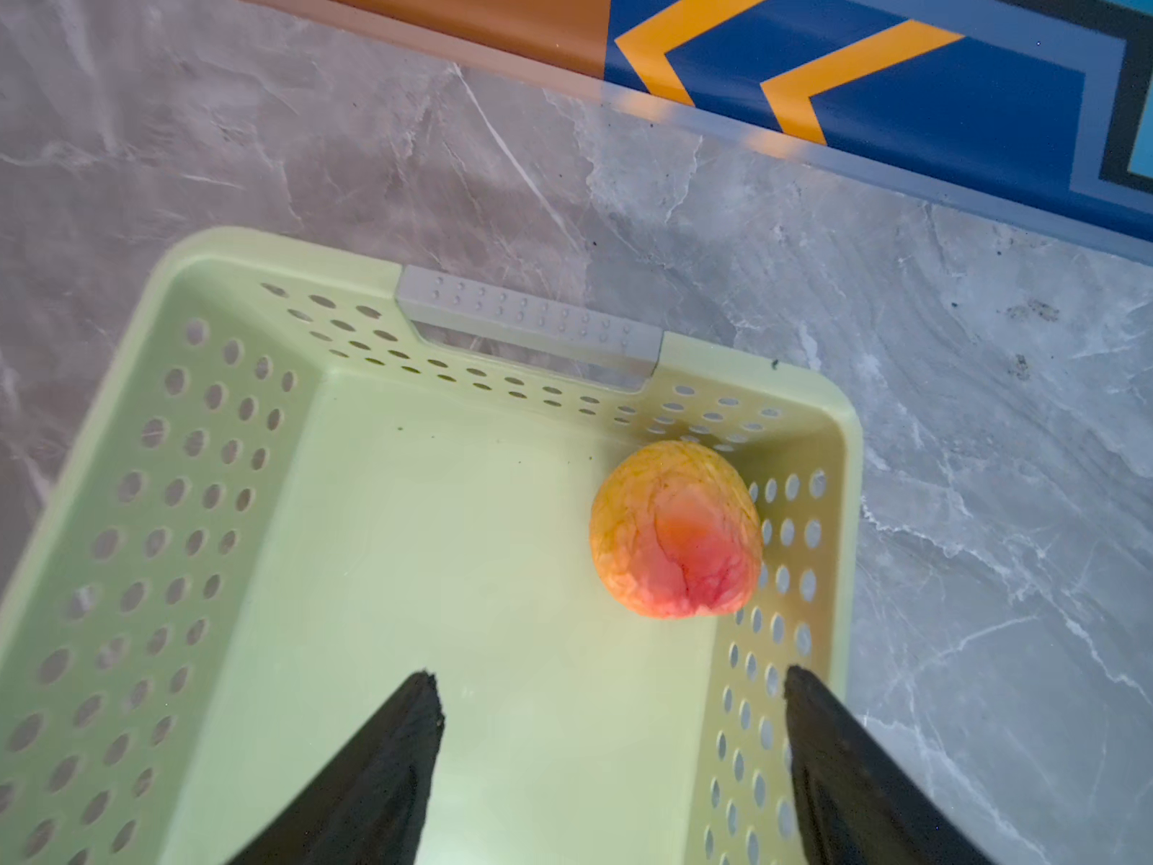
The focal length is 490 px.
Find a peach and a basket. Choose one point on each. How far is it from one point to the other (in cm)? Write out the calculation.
Peach: pixel (676, 520), depth ≈ 15.5 cm
Basket: pixel (315, 517), depth ≈ 20.0 cm
Difference in the image plane ≈ 14.3 cm
Depth difference = 20.0 − 15.5 = 4.5 cm
Total distance = √(difference in the image plane² + depth difference²) = √(14.3² + 4.5²) = 15.0 cm
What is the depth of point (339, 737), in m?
0.186
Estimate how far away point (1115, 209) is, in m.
0.284
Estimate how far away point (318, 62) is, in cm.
24.8
